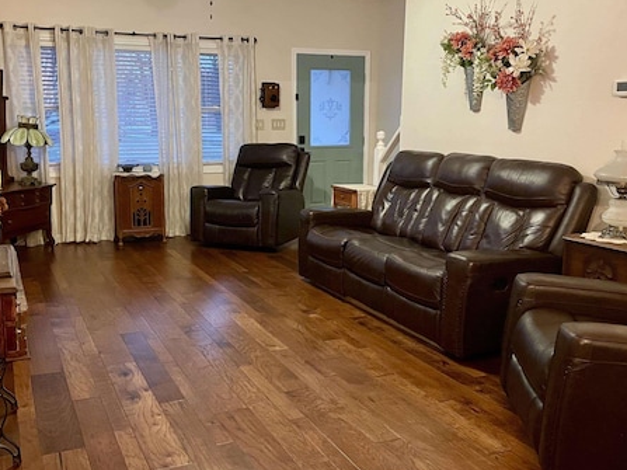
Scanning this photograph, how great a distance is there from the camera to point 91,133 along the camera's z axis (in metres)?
6.34

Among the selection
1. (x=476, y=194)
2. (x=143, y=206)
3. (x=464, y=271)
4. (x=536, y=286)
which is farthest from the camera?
(x=143, y=206)

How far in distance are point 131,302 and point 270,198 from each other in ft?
6.59

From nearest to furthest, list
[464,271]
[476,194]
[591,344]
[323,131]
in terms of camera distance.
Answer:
[591,344]
[464,271]
[476,194]
[323,131]

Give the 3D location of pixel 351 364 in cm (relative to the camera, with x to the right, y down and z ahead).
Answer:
(20, 68, 337)

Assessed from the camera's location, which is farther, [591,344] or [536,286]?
[536,286]

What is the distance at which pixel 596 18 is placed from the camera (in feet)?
12.2

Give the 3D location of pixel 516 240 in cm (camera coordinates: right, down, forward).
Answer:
(118, 3, 374)

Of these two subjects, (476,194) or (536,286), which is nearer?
(536,286)

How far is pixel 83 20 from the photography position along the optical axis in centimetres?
623

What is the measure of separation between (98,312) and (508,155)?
2.98 m

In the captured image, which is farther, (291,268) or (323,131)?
(323,131)

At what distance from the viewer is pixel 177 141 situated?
22.2ft

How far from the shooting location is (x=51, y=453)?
7.96ft

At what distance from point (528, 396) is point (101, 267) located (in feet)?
13.1

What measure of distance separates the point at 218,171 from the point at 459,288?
4285 millimetres

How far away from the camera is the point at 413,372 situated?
3.28 m

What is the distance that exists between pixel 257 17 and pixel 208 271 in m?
3.22

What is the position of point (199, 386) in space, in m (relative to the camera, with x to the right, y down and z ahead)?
(-0.55, 0.73, 3.06)

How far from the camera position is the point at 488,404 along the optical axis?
9.59 feet

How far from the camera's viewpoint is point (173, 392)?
3.00 meters

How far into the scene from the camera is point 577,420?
2122mm

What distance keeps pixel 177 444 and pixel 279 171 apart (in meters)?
4.25
